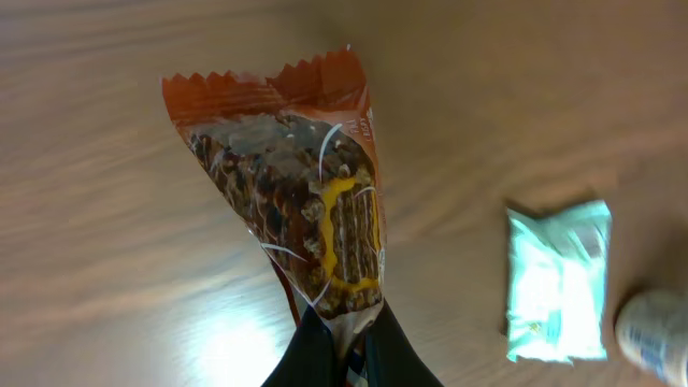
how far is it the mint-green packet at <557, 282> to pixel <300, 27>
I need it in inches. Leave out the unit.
11.1

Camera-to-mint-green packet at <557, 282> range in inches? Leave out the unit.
10.8

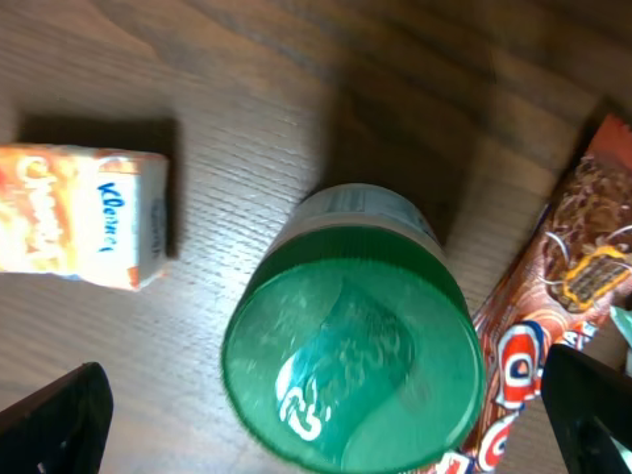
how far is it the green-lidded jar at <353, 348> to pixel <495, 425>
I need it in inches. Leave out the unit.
3.7

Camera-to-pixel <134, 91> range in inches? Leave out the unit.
6.8

